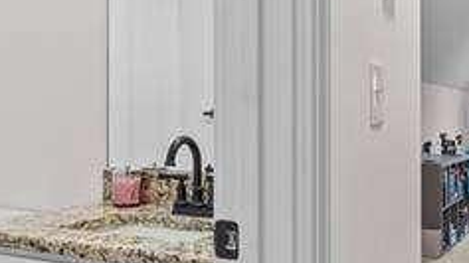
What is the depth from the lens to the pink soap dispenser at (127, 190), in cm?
186.3
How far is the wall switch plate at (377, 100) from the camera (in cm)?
116.6
